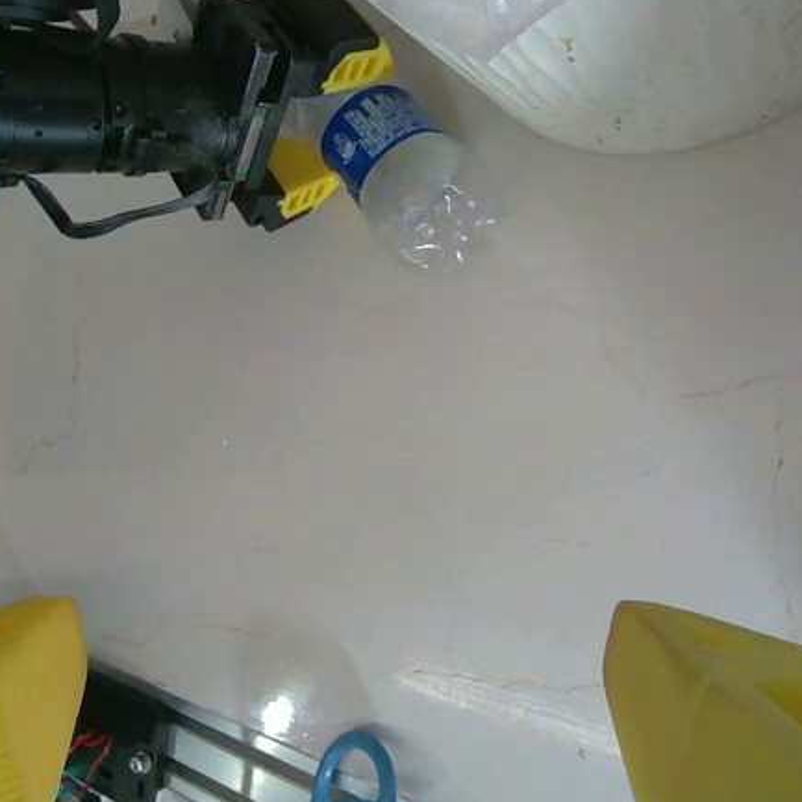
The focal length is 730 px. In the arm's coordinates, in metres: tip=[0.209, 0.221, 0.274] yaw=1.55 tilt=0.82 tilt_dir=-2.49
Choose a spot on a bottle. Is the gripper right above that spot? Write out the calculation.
Bottle: at (415, 180)
Spot straight below the gripper: (681, 527)
Offset right in the image: about -0.097 m
Offset up in the image: about 0.158 m
Image right, in the arm's axes = (cos(yaw), sin(yaw)) = (cos(1.55), sin(1.55)) = (0.021, 1.000)
Image up, in the arm's axes = (-sin(yaw), cos(yaw)) = (-1.000, 0.021)
Move = offset right * image right + offset up * image up = -0.097 * (0.021, 1.000) + 0.158 * (-1.000, 0.021) = (-0.160, -0.094) m
Goal = tip + move = (0.209, 0.221) + (-0.160, -0.094) = (0.049, 0.127) m
Distance to move = sqrt((-0.160)^2 + (-0.094)^2) = 0.186 m
Lined up (within 0.02 m)? 0.186 >= 0.02, so no
